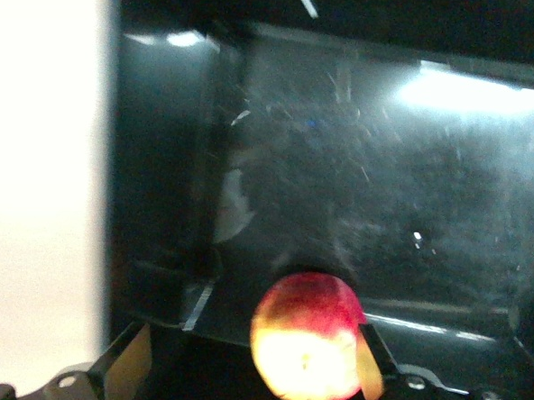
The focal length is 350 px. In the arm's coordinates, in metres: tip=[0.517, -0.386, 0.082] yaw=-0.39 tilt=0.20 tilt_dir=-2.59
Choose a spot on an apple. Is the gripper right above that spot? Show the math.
Apple: pixel (307, 319)
Where the gripper would land: (265, 303)
Error right in the image ≈ 0.025 m
Error up in the image ≈ 0.000 m
Image right, in the arm's axes = (cos(yaw), sin(yaw)) = (cos(-0.39), sin(-0.39)) = (0.925, -0.380)
Image up, in the arm's axes = (-sin(yaw), cos(yaw)) = (0.380, 0.925)
Move = error right × image right + error up × image up = 0.025 × (0.925, -0.380) + 0.000 × (0.380, 0.925) = (0.023, -0.010) m
Goal = tip + move = (0.517, -0.386) + (0.023, -0.010) = (0.540, -0.396) m
Distance to move = √(0.023² + (-0.010)²) = 0.025 m
Lined up (within 0.02 m)? 0.025 ≥ 0.02, so no
